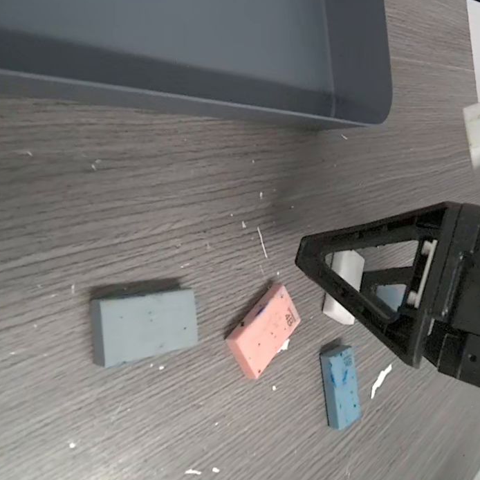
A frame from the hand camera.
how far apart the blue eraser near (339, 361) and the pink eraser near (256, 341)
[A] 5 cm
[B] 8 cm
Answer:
[B] 8 cm
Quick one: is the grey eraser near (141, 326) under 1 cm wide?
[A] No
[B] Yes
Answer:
[A] No
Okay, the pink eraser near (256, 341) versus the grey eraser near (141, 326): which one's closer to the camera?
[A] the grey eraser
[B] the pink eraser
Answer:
[A] the grey eraser
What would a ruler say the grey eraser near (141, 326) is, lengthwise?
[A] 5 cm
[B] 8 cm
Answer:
[A] 5 cm
